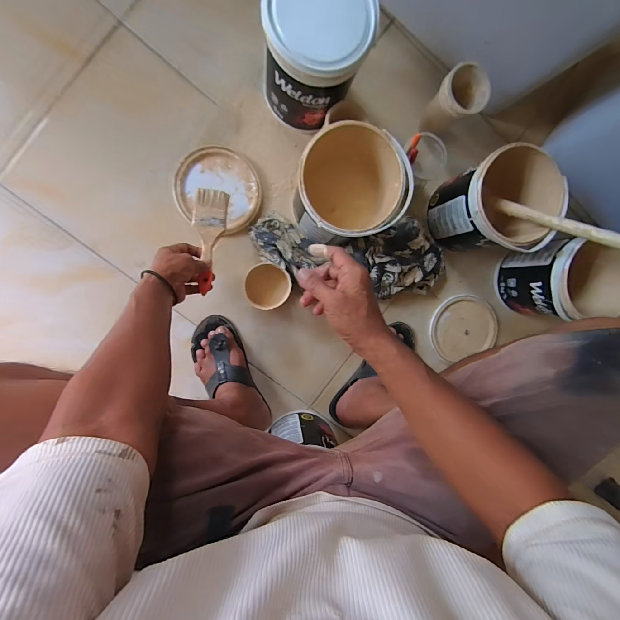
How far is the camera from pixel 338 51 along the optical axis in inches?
19.09

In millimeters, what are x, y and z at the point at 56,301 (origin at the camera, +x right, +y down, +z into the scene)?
(-516, -17, 610)

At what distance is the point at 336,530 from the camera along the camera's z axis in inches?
10.28

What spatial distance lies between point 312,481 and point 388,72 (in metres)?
0.846

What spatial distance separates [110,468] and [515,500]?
35.5cm

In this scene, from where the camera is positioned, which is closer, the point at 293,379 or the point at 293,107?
the point at 293,107

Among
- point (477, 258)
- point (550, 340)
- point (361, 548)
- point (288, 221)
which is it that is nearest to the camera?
point (361, 548)

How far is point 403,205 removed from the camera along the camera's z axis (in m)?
0.520

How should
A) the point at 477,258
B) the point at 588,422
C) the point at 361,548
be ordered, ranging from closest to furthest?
the point at 361,548 < the point at 588,422 < the point at 477,258

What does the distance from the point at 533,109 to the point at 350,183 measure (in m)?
0.517

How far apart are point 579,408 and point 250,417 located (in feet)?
1.619

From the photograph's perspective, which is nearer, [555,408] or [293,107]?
[555,408]

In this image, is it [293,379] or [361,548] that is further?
[293,379]

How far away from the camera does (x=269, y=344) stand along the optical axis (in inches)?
26.99

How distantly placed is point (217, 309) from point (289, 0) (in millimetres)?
550

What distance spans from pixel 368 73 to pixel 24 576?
0.926 meters

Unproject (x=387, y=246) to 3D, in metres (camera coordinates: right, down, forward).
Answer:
(0.170, -0.139, 0.657)

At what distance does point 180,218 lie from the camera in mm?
642

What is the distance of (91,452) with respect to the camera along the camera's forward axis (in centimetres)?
23.9

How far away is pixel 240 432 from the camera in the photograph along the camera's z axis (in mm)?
420

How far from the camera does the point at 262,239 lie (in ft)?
2.054

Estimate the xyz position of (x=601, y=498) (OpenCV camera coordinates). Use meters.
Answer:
(0.814, 0.526, 0.837)

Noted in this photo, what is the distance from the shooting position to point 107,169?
2.051 ft
